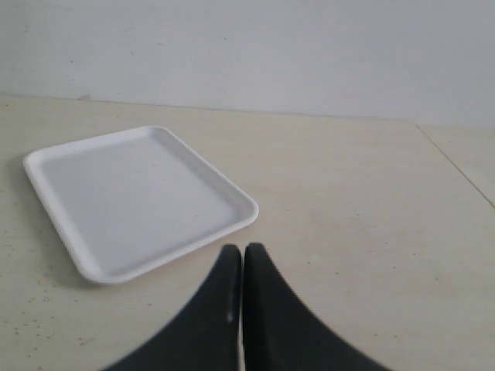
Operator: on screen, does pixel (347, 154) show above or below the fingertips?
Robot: above
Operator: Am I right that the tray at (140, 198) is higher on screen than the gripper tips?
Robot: yes
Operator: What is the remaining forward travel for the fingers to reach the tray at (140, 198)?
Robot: 30.8 cm
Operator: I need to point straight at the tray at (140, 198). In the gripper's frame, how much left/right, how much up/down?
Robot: left 12.0 cm / down 11.6 cm
